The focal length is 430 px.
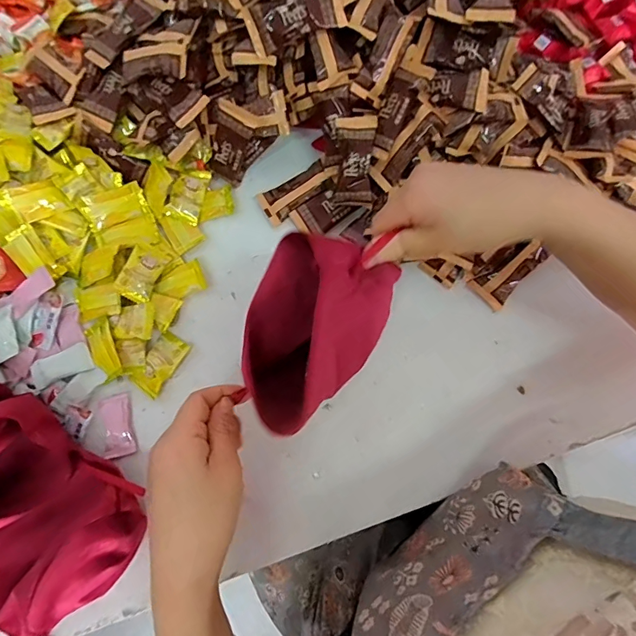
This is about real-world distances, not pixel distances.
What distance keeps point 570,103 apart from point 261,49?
11.67 inches

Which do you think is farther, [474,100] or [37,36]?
[37,36]

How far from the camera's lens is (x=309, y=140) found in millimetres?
445

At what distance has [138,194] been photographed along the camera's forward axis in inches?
16.62

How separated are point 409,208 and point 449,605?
0.806 ft

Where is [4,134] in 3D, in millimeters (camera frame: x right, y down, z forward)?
(-289, -169, 393)

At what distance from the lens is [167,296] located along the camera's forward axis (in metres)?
0.405

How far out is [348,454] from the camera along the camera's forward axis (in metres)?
0.377

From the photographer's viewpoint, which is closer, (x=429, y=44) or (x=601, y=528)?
(x=601, y=528)

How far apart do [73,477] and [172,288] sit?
17.9 centimetres

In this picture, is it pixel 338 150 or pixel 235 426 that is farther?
pixel 338 150

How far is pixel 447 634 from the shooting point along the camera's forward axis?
9.27 inches

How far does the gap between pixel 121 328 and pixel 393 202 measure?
10.46 inches

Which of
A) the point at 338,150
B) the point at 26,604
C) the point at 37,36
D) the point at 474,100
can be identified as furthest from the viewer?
the point at 37,36

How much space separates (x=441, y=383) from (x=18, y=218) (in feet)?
1.378

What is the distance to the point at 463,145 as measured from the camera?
388mm

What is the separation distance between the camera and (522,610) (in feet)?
0.761

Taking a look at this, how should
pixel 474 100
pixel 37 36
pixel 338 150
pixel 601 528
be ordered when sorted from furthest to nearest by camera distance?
pixel 37 36 → pixel 338 150 → pixel 474 100 → pixel 601 528

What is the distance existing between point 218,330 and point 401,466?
0.209 metres

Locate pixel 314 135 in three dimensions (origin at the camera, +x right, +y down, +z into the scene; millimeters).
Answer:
(-4, -191, 446)

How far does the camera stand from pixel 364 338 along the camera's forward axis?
34.7cm

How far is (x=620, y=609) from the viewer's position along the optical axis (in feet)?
0.644

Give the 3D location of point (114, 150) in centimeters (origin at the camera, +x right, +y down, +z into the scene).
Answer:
(-19.3, -15.9, 40.4)
